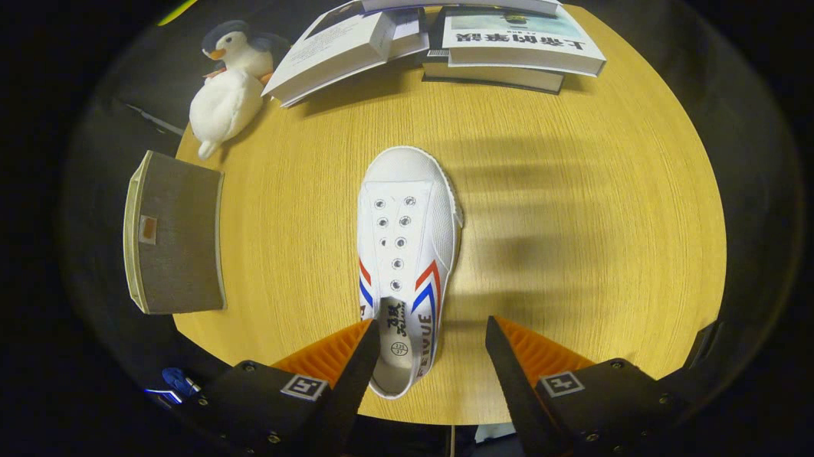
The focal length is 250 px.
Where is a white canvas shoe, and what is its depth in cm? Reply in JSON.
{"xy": [411, 219], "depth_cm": 18.5}
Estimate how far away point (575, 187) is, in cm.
20.8
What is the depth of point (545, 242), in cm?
20.8
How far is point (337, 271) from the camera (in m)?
0.250
